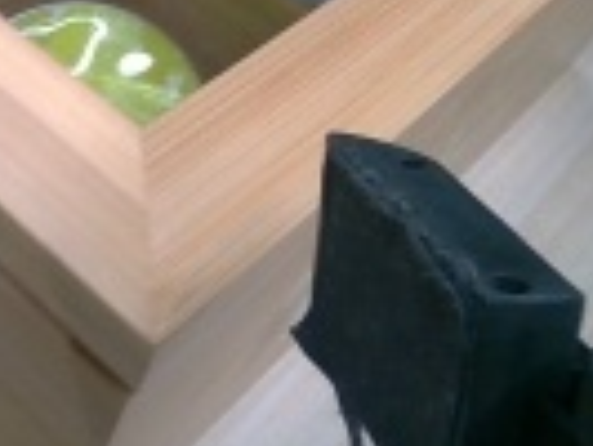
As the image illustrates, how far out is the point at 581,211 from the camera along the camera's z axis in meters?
0.281

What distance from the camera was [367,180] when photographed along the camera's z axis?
92 mm

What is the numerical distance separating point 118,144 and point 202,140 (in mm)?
12

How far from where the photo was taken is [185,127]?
13.1 cm

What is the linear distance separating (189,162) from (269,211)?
1.2cm

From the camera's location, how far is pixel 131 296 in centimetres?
11.1

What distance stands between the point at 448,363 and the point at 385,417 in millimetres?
13

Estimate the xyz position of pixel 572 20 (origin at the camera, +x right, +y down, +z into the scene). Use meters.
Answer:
(0.059, -0.045, 0.232)

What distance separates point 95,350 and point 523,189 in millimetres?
184

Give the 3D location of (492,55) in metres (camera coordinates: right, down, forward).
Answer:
(0.030, -0.027, 0.166)

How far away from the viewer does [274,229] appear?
12.6cm

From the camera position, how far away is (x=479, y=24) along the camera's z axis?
167 millimetres

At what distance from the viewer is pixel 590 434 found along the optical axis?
0.075m

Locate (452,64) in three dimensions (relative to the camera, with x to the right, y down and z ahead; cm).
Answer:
(2.3, -2.5, 15.8)

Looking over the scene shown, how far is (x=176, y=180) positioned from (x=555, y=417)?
0.059 metres

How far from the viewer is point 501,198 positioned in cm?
27.4

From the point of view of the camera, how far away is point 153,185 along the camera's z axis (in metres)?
0.123
